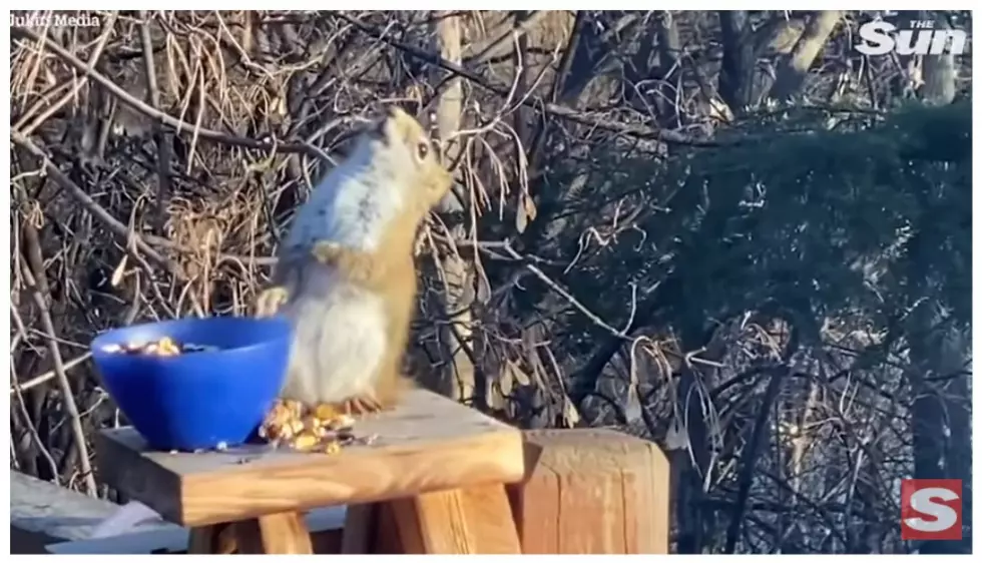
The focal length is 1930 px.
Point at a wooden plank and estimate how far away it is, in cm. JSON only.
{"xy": [316, 477], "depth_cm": 103.7}
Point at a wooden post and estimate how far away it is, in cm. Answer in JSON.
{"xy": [591, 495], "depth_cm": 107.6}
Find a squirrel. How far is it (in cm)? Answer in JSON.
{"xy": [356, 268], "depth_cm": 110.0}
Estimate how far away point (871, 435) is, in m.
1.14
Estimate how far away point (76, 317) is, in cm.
114.1
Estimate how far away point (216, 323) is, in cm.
111.2
